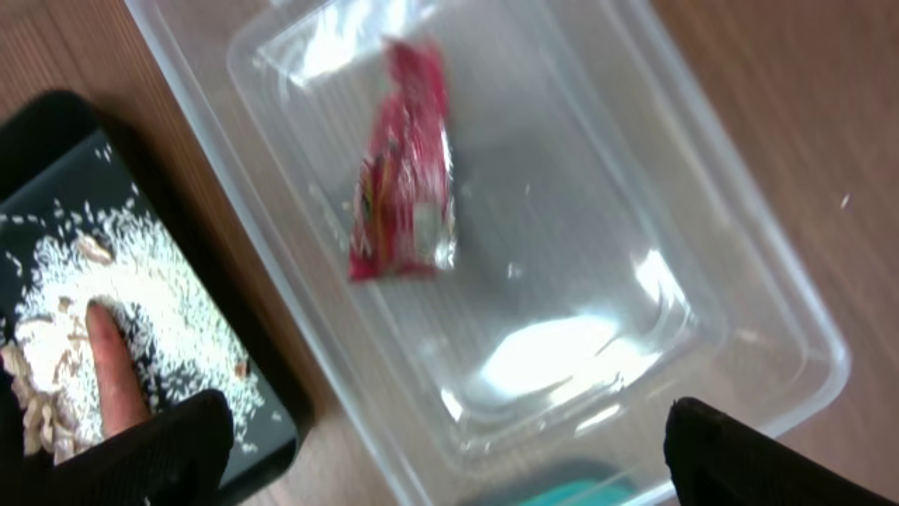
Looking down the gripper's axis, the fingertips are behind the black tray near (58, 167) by 23.3 cm.
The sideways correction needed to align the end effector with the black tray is 26.9 cm left.
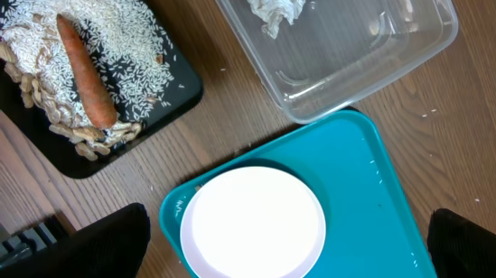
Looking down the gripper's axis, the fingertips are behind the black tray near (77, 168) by 20.5 cm.
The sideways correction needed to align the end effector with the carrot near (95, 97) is 20.9 cm left.
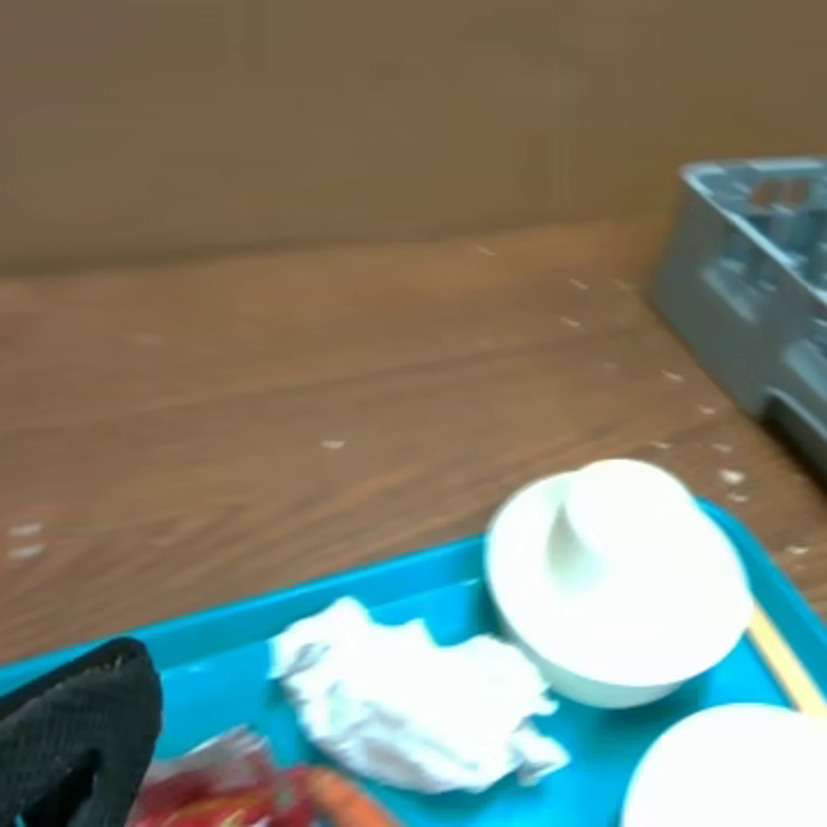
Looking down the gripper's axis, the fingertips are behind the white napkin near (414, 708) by 14.0 cm.
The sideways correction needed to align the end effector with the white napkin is 3.9 cm left.
